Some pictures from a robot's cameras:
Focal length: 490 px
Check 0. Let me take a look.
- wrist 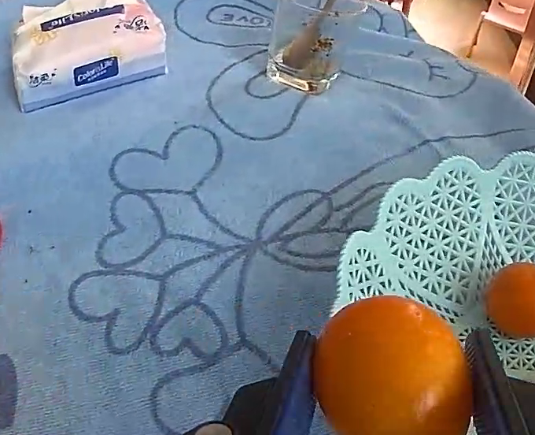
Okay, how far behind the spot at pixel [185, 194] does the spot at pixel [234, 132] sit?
44 millimeters
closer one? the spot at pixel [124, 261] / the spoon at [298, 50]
the spot at pixel [124, 261]
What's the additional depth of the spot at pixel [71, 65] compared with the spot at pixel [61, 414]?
148 millimeters
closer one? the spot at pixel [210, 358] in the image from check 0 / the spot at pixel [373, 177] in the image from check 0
the spot at pixel [210, 358] in the image from check 0
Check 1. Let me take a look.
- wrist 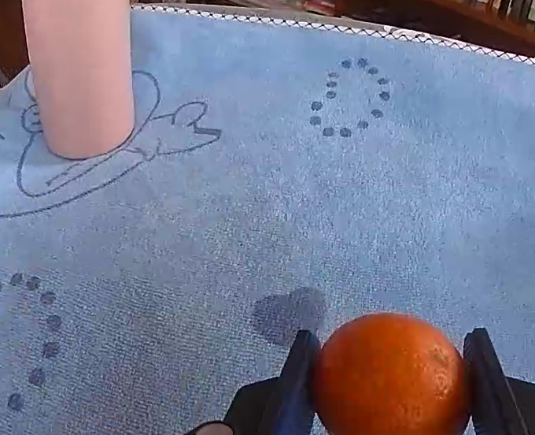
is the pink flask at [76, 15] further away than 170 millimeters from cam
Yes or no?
yes
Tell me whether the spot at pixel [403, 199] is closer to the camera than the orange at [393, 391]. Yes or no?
no
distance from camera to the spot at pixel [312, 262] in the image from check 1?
225 millimeters
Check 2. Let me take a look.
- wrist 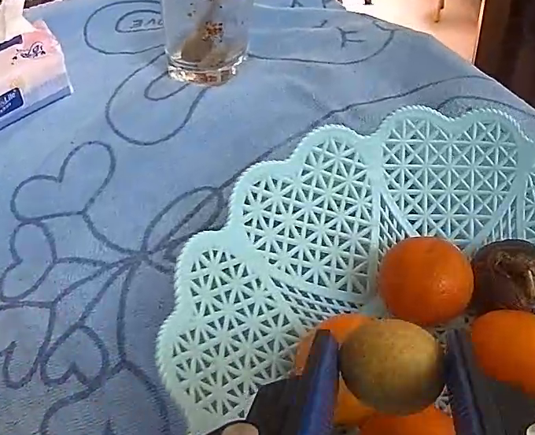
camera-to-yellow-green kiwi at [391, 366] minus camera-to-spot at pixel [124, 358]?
-92 millimeters
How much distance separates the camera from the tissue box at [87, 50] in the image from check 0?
338 millimeters
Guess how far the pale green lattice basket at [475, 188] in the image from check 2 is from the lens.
214 millimeters
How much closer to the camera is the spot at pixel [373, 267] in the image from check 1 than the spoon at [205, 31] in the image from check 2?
113 millimeters
